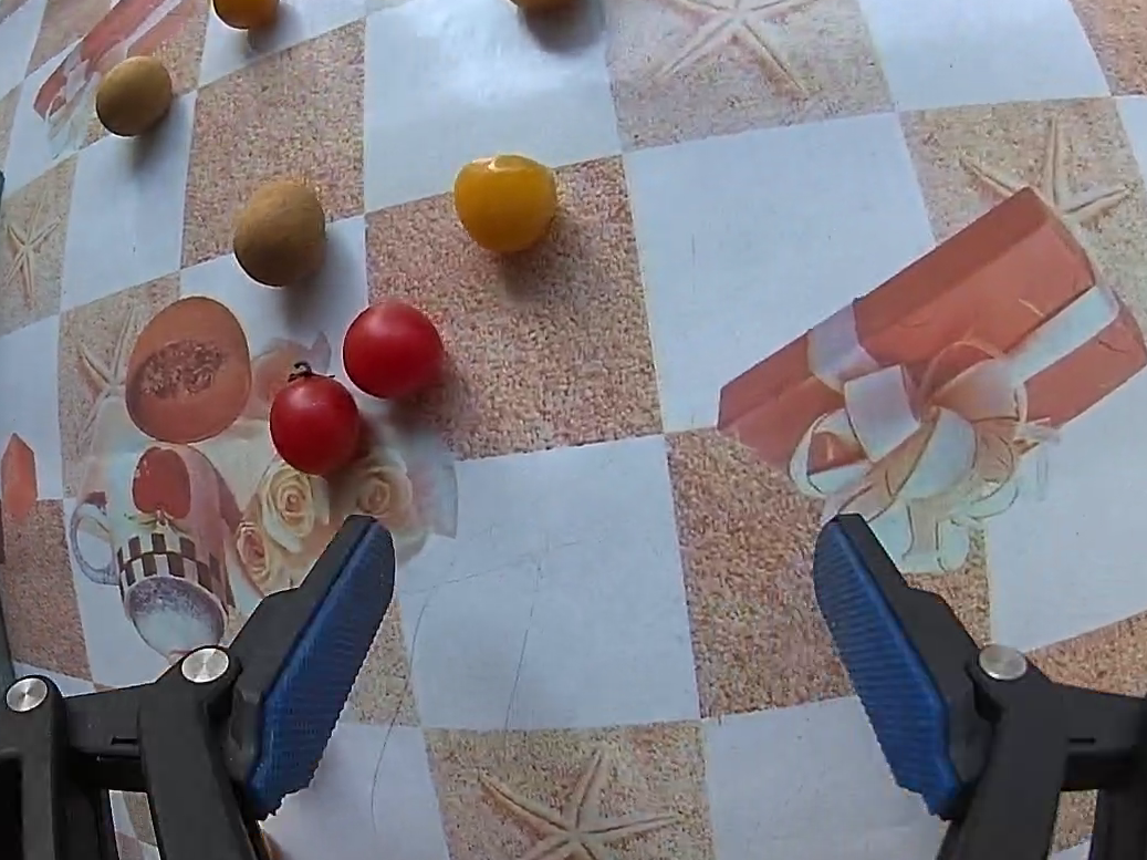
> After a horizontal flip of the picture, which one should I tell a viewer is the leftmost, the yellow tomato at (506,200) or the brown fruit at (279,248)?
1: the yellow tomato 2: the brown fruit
1
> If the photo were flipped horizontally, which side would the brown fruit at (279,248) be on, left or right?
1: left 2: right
2
